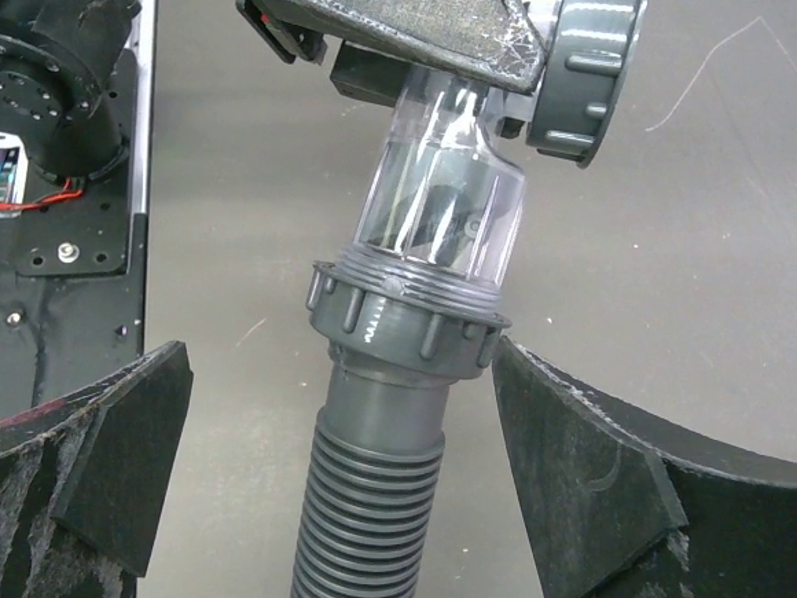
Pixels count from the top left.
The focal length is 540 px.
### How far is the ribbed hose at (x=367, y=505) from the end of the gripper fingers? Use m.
It measures 0.053 meters.

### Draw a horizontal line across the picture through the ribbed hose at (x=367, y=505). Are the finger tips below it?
No.

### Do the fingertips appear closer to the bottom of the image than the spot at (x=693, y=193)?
Yes.

